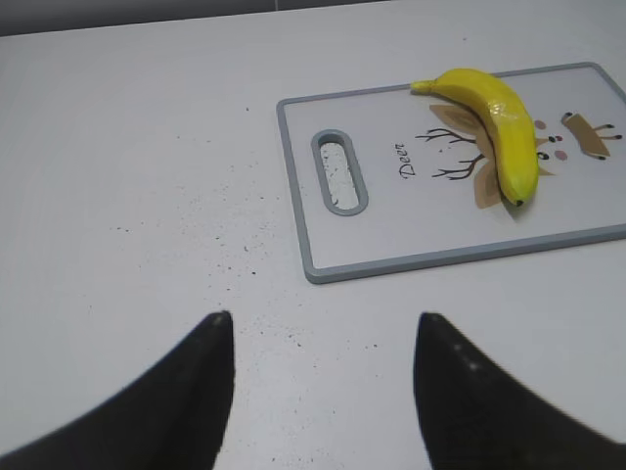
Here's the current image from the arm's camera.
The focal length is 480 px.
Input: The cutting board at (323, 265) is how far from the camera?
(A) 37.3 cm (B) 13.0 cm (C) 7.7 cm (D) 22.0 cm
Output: A
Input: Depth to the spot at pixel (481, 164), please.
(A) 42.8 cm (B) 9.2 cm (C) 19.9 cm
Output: A
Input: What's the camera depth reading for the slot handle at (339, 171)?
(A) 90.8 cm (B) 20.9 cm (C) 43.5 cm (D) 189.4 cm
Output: C
